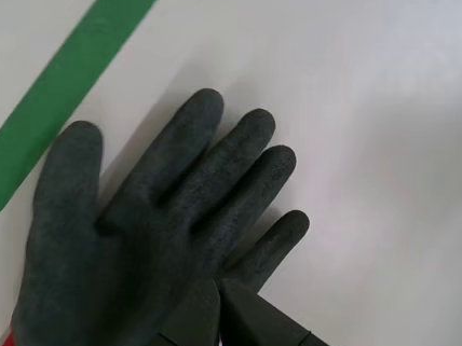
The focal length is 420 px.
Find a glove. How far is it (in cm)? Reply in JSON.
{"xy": [136, 246], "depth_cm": 21.8}
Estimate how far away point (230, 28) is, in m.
0.237
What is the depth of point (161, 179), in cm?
21.7
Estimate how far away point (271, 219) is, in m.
0.256
